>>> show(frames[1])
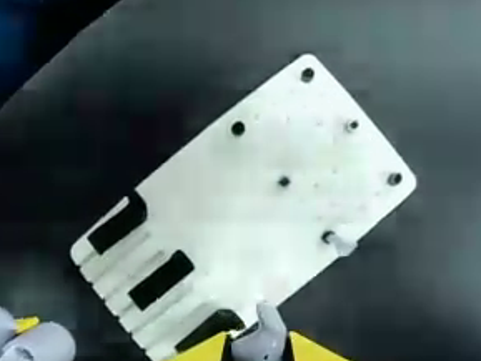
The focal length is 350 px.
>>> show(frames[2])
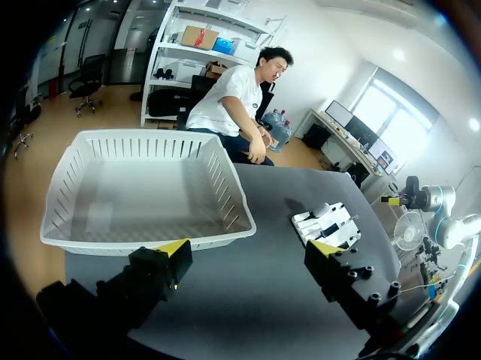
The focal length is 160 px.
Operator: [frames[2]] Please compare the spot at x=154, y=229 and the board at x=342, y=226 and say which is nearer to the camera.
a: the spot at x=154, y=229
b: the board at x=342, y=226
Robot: a
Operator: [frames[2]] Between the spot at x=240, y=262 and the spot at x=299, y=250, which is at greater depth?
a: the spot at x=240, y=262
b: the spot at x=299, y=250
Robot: b
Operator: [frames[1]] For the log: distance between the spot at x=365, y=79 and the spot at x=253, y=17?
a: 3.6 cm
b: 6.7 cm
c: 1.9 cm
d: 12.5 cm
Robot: d
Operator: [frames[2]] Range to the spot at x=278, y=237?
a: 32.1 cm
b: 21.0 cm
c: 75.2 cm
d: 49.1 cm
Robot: a
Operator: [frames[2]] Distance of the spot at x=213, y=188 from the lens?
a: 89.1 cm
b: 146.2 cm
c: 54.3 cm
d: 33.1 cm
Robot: d
